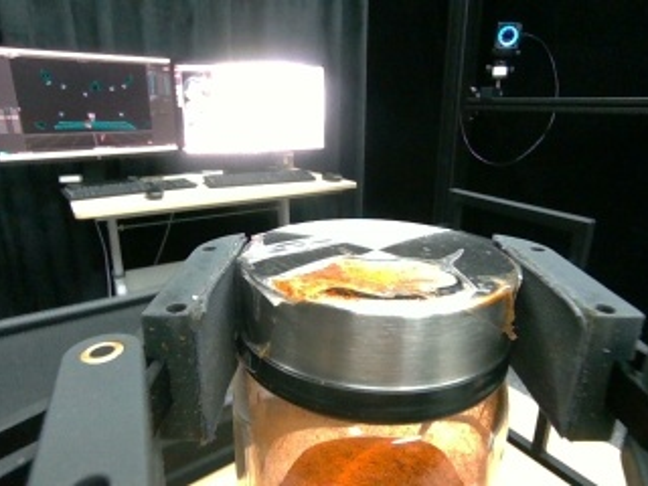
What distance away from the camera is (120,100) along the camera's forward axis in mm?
1842

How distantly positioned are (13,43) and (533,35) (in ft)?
6.374

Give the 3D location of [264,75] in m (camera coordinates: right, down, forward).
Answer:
(-0.274, -0.767, 2.017)

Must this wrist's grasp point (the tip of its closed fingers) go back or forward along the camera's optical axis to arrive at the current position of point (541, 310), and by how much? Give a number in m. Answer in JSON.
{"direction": "back", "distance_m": 0.032}

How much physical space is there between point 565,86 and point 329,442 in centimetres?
146.5

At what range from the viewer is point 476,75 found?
143.9 cm

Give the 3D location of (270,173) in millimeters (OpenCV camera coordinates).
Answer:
(-250, -325, 2054)

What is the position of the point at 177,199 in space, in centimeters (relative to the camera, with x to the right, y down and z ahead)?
(-55.1, -16.3, 165.2)

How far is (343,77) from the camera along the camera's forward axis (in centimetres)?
251.2

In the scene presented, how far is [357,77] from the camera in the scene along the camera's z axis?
8.397 feet

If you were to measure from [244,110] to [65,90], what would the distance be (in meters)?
0.725

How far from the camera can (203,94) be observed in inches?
78.80

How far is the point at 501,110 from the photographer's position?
1363 mm

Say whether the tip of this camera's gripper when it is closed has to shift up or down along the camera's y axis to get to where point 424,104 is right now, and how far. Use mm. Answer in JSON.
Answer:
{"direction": "up", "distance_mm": 463}

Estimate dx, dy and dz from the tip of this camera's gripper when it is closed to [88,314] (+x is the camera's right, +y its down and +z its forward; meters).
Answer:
(-0.140, 0.032, 0.129)

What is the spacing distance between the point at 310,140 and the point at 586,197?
4.180ft

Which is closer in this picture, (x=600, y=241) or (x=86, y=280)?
(x=600, y=241)

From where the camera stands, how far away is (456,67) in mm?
1403

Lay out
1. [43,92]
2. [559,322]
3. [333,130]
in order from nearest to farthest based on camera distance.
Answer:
[559,322] < [43,92] < [333,130]

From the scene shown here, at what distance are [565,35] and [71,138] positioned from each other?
1.788 metres

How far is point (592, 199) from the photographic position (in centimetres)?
121.3

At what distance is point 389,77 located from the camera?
52.57 inches

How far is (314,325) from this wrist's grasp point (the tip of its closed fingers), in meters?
0.046

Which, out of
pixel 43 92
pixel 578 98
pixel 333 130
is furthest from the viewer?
pixel 333 130

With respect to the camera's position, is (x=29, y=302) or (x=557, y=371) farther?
(x=29, y=302)

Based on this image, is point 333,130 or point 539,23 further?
point 333,130
